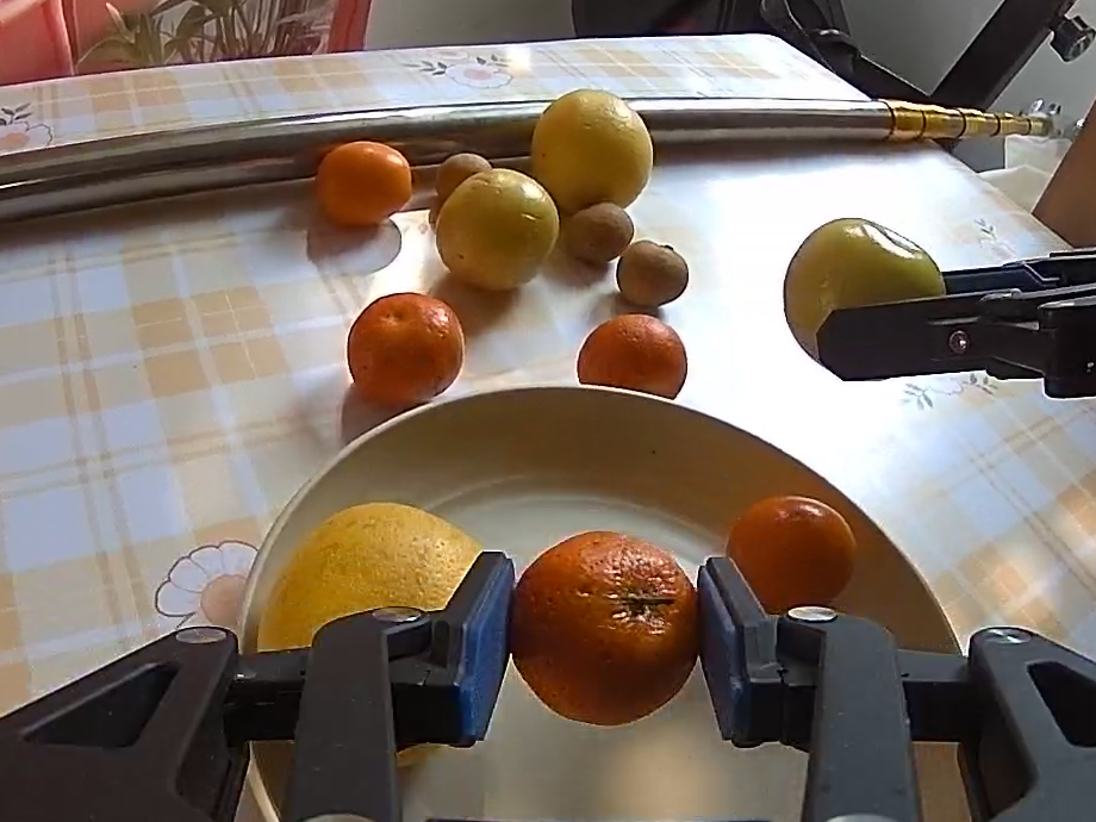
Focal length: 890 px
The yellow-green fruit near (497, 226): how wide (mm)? Around 48 mm.
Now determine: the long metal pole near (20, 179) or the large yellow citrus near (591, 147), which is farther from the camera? The large yellow citrus.
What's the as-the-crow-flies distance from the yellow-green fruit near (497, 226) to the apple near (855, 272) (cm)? Around 14.6 cm.
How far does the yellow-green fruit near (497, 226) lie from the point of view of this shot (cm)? Around 32.1 cm.
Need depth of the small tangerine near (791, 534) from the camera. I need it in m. Around 0.242 m.
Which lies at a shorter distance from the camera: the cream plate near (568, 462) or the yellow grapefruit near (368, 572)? The yellow grapefruit.
